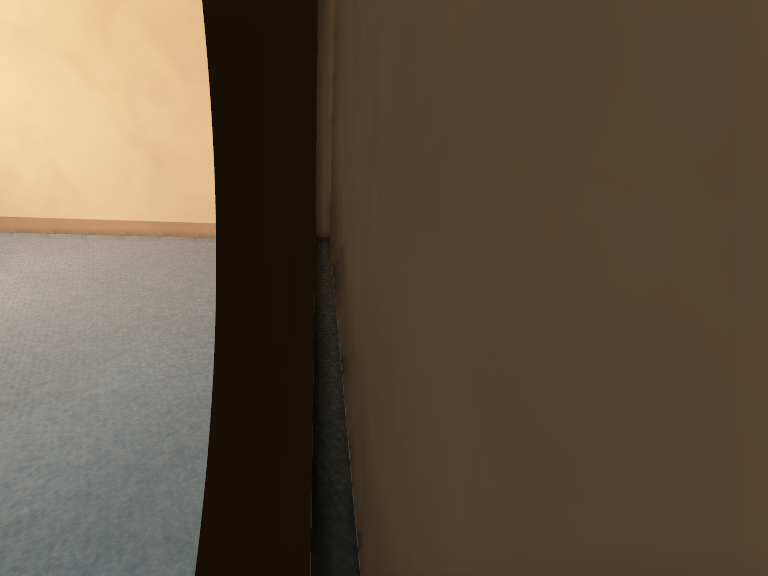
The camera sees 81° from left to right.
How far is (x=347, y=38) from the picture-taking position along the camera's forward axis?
1490 millimetres

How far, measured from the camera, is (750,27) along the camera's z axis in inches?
3.98

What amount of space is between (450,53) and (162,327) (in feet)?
5.72

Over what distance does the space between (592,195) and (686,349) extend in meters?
0.06

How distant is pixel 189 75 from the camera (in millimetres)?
2585

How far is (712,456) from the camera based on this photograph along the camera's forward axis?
0.359 ft

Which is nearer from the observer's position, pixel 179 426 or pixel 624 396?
pixel 624 396

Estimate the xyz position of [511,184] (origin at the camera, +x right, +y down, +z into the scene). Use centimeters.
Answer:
(6.3, -5.2, 22.4)

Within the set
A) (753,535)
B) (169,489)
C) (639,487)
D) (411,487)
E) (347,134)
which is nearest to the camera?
(753,535)

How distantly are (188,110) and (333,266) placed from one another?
129.9cm

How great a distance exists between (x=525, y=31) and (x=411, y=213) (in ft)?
0.83

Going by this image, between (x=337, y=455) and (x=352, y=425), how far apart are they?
12.6 centimetres

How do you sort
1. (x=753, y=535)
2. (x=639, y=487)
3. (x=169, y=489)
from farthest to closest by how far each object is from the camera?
1. (x=169, y=489)
2. (x=639, y=487)
3. (x=753, y=535)

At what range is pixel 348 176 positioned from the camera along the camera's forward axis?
1.37m

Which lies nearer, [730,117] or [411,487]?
[730,117]

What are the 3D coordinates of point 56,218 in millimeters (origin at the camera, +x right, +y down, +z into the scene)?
(-2020, -429, 2774)

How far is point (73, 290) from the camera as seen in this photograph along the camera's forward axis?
2040 millimetres

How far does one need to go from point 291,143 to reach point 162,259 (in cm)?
271.9

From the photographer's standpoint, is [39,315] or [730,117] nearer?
[730,117]

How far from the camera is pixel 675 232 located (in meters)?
0.12

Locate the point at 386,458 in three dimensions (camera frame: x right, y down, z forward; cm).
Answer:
(0.3, 22.6, 59.6)

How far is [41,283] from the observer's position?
208.9 centimetres

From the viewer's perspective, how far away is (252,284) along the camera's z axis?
1.17 inches
